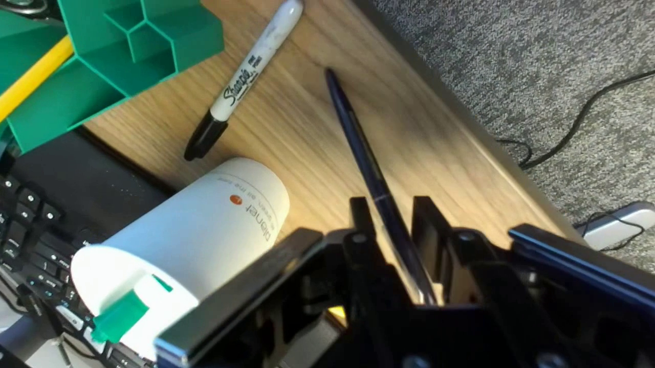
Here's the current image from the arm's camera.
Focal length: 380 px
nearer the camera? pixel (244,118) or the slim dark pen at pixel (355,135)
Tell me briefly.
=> Going with the slim dark pen at pixel (355,135).
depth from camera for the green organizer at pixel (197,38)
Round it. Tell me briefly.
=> Its depth is about 0.19 meters.
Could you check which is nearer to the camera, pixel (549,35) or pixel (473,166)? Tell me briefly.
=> Pixel (473,166) is closer.
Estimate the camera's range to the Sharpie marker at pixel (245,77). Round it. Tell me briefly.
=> Around 0.21 meters.
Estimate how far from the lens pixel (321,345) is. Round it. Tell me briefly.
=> Around 0.28 meters.
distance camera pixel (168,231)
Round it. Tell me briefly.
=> That's 0.17 meters.
